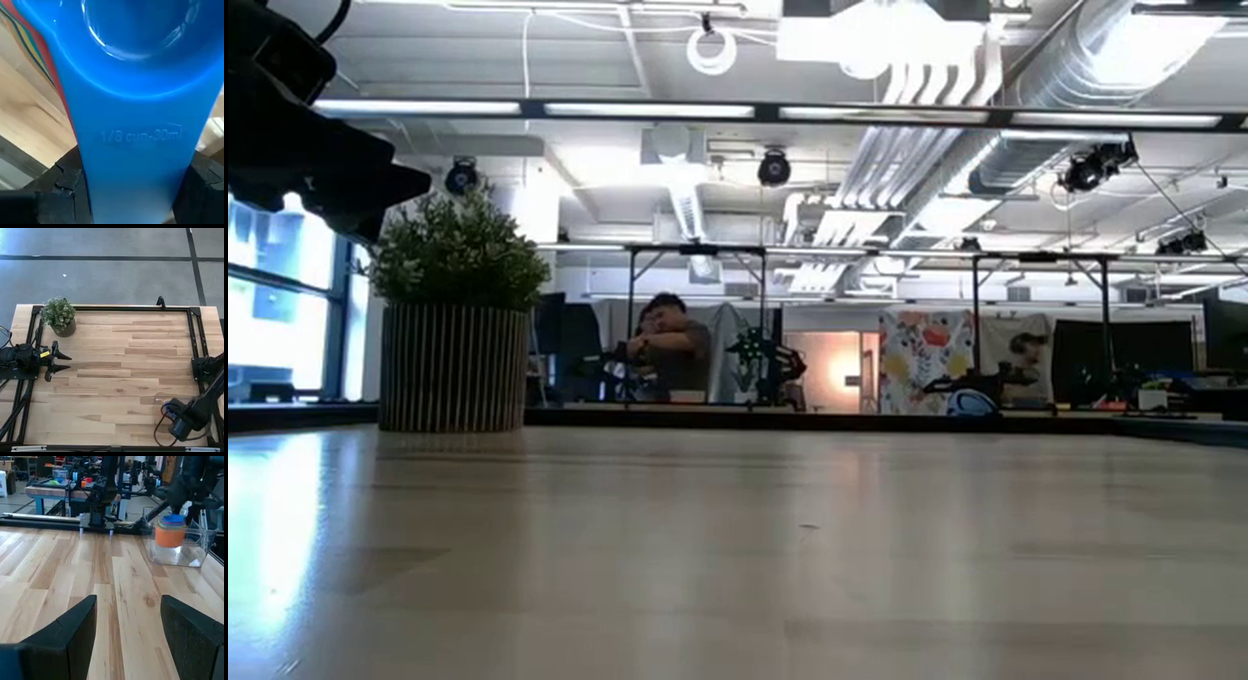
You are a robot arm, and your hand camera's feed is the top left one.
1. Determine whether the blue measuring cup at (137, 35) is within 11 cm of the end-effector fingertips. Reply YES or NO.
YES
